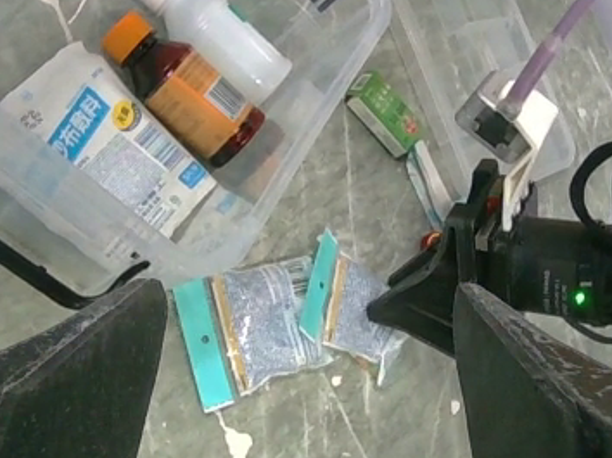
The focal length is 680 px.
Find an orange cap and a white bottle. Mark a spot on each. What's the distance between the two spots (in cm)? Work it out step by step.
Orange cap: pixel (133, 28), depth ≈ 38.3 cm
White bottle: pixel (199, 18), depth ≈ 40.5 cm
Offset in the image plane ≈ 3.5 cm
Depth offset = 40.5 - 38.3 = 2.2 cm
Distance = √(offset in the image plane² + depth offset²) = √(3.5² + 2.2²) = 4.1 cm
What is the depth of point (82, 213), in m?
0.26
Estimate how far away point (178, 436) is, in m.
0.37
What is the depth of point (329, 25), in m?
0.41
